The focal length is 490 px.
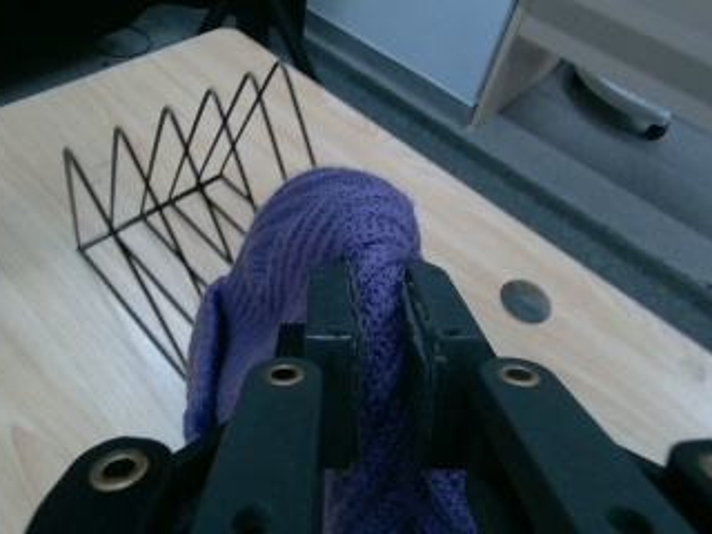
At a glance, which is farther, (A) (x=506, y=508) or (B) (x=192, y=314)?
(B) (x=192, y=314)

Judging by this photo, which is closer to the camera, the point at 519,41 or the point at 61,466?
the point at 61,466

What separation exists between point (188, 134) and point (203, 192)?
0.314ft

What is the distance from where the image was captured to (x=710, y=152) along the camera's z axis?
1698 mm

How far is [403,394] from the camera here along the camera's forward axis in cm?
8.9

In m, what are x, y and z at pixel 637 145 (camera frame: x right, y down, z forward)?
(0.943, -0.408, 1.661)

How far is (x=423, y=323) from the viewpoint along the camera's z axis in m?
0.085

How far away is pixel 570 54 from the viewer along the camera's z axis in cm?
130.4

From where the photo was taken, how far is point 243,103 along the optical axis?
1.903 feet

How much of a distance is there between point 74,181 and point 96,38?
4.316 feet

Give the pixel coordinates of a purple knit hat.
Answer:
(337, 223)

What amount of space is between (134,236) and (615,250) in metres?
1.324

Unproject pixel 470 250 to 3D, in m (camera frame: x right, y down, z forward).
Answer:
(0.114, -0.017, 0.490)

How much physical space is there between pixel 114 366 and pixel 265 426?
1.178 feet

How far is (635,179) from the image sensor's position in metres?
1.551

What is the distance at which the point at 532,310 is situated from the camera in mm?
456

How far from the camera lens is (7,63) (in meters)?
1.313

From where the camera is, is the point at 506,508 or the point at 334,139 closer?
the point at 506,508
